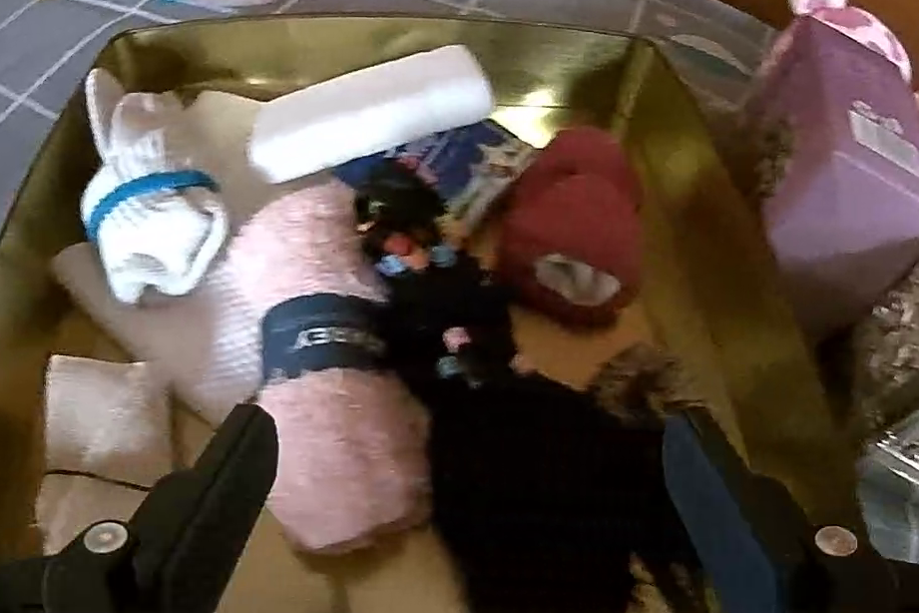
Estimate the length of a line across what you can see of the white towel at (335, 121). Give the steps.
Actual span ≈ 9.9 cm
Endpoints: (248, 149), (484, 74)
Apparent span = √((484 − 248)² + (149 − 74)²) = 248 px
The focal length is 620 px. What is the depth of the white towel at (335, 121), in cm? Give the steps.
Distance = focal length × actual span ÷ apparent span = 620 × 9.9 ÷ 248 = 24.8 cm
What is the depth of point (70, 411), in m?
0.160
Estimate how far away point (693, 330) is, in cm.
24.8
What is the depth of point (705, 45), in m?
0.402
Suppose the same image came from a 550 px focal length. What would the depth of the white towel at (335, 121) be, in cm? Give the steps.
Distance = focal length × actual span ÷ apparent span = 550 × 9.9 ÷ 248 = 22.0 cm
